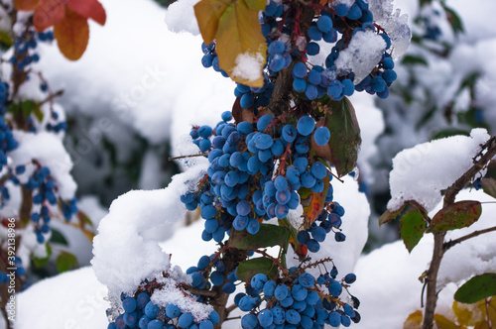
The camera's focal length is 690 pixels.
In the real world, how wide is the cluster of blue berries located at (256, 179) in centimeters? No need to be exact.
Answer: 9 centimeters
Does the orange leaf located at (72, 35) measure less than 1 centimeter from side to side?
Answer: No
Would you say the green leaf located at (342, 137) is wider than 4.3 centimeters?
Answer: No
